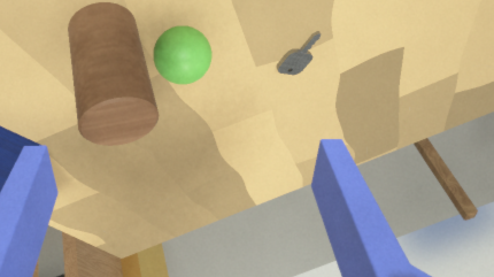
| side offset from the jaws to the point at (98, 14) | 44mm left |
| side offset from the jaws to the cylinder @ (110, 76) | 34mm left |
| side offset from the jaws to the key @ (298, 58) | 82mm right |
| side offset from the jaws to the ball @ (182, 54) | 1mm left |
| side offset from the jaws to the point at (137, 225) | 55mm left |
